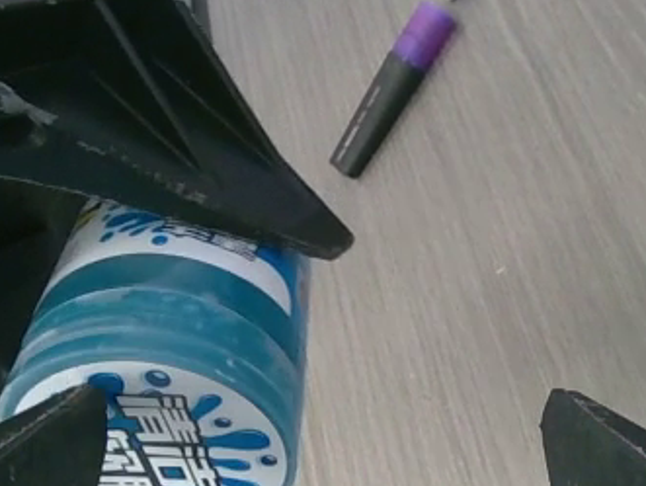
Looking at this photo, is the spot at (4, 276) farther from the camera than the spot at (484, 334)? Answer: No
Guess how far the spot at (596, 295) is from the lens. Answer in mm. Tell me briefly. Answer: Maybe 317 mm.
Does the spot at (496, 170) fall at a range of less than 200 mm from the camera? Answer: No
Order the spot at (192, 155) and the spot at (619, 309) by distance to the camera: which is closest? Tell me briefly. Answer: The spot at (192, 155), by the look of it.
Depth of the spot at (434, 196) from the viewer, in mm? Tell me briefly. Answer: It's about 404 mm away.
